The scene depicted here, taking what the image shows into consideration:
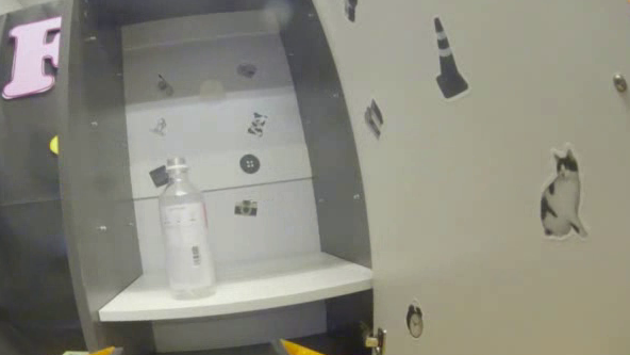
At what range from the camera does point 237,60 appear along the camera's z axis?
0.54 metres

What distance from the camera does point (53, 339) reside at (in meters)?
0.45

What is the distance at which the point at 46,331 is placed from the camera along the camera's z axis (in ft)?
1.47

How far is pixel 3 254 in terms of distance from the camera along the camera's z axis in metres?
0.43
